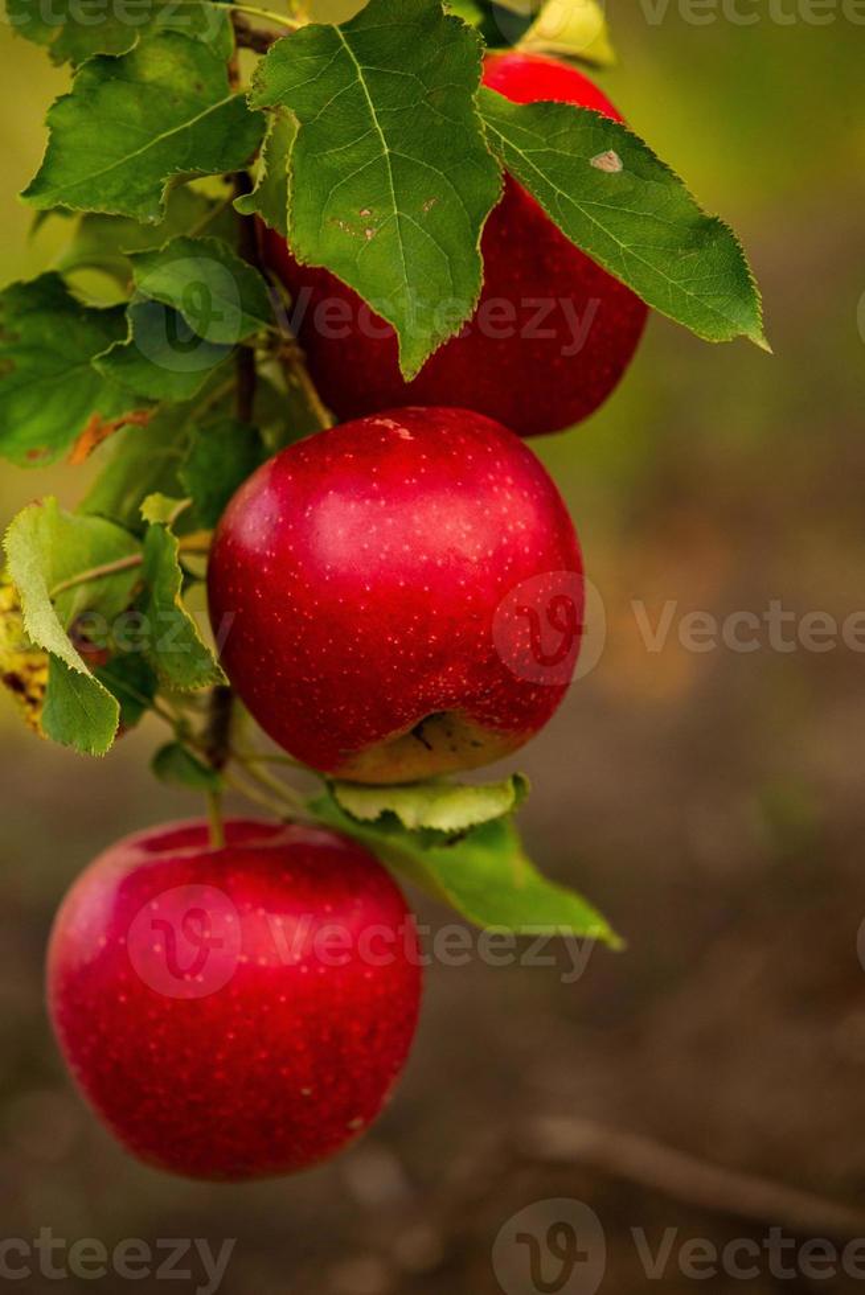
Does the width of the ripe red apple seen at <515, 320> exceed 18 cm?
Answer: no
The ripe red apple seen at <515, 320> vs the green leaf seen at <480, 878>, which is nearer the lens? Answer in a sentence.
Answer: Looking at the ripe red apple seen at <515, 320> and the green leaf seen at <480, 878>, what sits nearer the lens is the ripe red apple.
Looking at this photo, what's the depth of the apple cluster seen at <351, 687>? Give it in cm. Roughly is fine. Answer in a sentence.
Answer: Relative to the camera, the apple cluster seen at <351, 687> sits at a depth of 41 cm.
